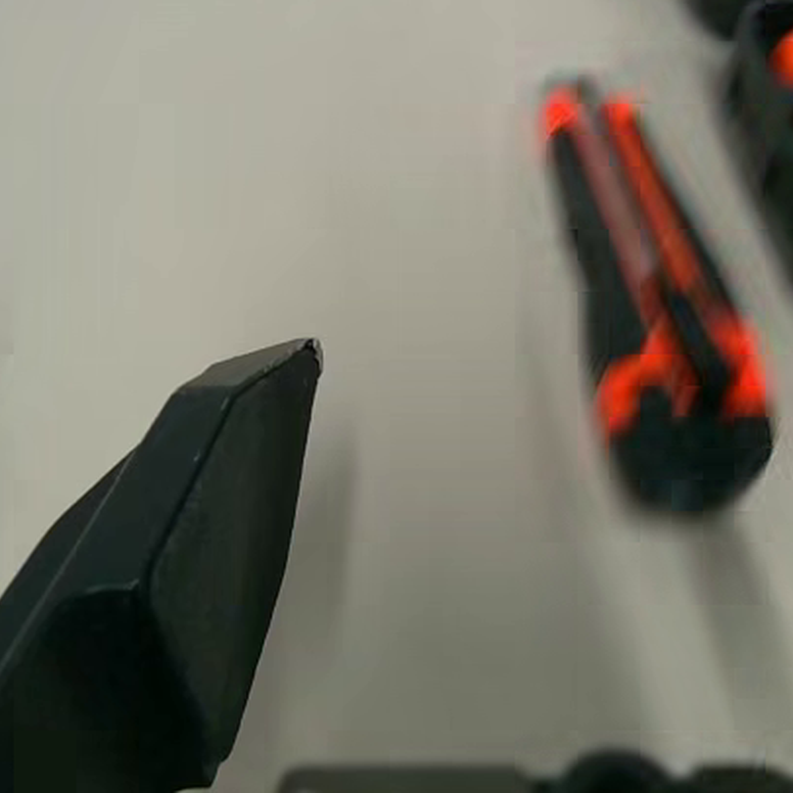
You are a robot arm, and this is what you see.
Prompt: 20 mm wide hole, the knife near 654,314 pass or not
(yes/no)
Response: no

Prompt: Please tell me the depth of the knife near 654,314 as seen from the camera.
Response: Close to 17.2 cm.

